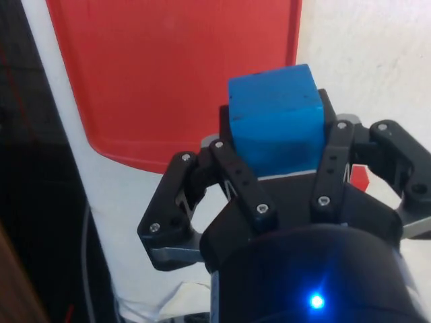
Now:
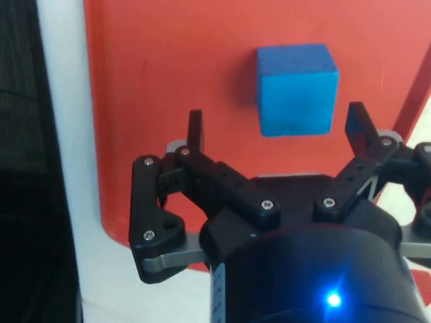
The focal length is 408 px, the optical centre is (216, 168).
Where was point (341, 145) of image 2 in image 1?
[252, 54]
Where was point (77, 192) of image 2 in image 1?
[67, 117]
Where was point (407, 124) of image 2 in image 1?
[295, 29]
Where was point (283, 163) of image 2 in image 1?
[212, 76]
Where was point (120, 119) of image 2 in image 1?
[81, 52]
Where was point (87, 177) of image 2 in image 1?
[71, 104]
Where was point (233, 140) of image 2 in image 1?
[168, 60]
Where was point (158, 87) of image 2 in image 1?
[102, 22]
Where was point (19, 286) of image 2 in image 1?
[72, 237]
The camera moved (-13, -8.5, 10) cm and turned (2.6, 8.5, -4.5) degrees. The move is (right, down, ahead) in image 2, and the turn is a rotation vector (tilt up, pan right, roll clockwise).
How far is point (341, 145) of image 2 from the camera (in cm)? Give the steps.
Match in image 1: (252, 54)
Lens distortion: small
Without the rotation = (252, 54) rotated by (-2.6, -8.5, 4.5) degrees = (199, 75)
Shift in x = 199 − 341 = -142 px
Pixels from centre = 199 − 216 = -17 px
Depth = (focal length × move right − pixels from centre × move ahead) ÷ shift = (408 × (-13) − (-17) × 10) ÷ (-142) = (-5304 − (-170)) ÷ (-142) = -5134 ÷ (-142) = 36.2 cm
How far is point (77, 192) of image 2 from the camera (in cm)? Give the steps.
Match in image 1: (67, 117)
Lens distortion: small
Without the rotation = (67, 117) rotated by (-2.6, -8.5, 4.5) degrees = (-1, 118)
Shift in x = -1 − 77 = -78 px
Pixels from centre = -1 − 216 = -217 px
Depth = (focal length × move right − pixels from centre × move ahead) ÷ shift = (408 × (-13) − (-217) × 10) ÷ (-78) = (-5304 − (-2170)) ÷ (-78) = -3134 ÷ (-78) = 40.2 cm
